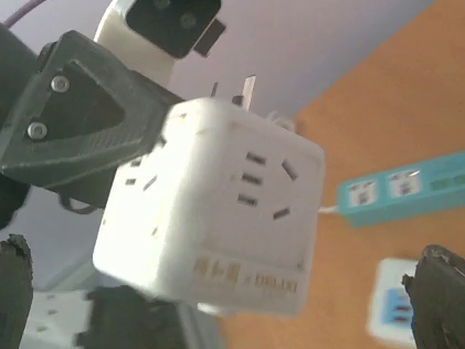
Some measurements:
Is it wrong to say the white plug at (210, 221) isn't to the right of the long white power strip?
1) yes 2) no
2
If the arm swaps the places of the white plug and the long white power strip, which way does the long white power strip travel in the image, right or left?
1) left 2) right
1
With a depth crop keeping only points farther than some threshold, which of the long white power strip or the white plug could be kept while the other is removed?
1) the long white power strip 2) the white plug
1
